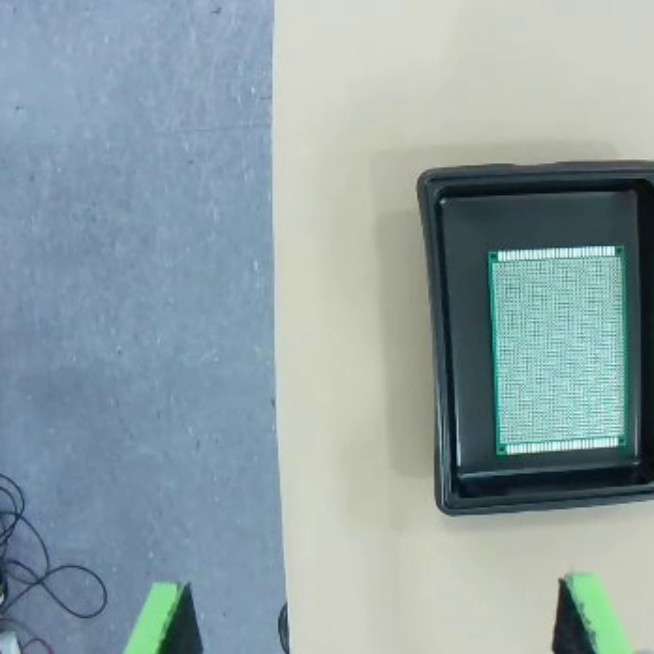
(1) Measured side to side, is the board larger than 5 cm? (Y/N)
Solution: Y.
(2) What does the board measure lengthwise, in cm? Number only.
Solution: 11.9
